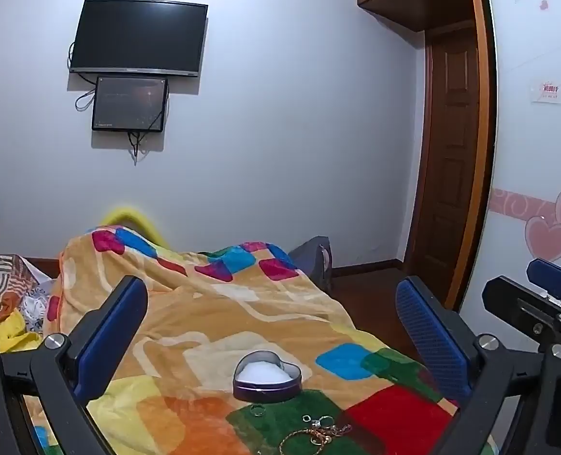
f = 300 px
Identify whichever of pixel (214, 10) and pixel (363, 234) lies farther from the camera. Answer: pixel (363, 234)
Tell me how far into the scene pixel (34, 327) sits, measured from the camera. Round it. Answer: 0.5 m
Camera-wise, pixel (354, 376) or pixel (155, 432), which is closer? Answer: pixel (155, 432)
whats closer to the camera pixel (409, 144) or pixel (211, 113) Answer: pixel (211, 113)
